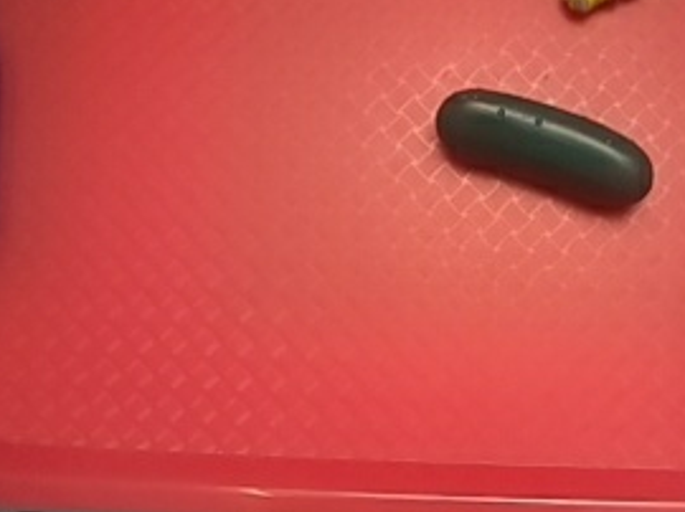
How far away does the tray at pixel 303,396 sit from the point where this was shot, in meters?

I'd say 0.295 m.

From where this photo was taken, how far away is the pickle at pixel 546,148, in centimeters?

Approximately 28.1 cm.

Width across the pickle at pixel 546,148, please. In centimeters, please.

About 2.9 cm.

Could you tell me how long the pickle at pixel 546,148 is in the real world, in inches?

Looks like 3.0 in.

